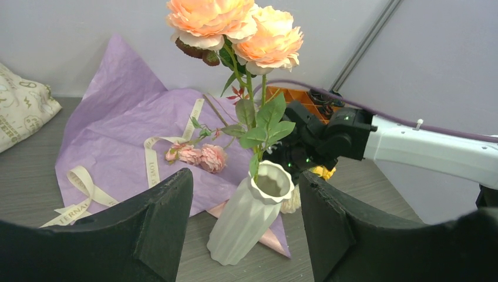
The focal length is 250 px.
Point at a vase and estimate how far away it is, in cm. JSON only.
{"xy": [249, 214], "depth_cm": 37.0}
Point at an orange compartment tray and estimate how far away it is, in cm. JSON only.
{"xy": [296, 93], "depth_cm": 98.5}
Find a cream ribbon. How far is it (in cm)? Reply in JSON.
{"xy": [151, 155], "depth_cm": 57.9}
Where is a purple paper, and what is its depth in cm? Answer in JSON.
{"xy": [128, 111], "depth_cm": 64.9}
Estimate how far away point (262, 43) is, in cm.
22.1
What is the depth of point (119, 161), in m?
0.536
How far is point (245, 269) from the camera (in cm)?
50.1
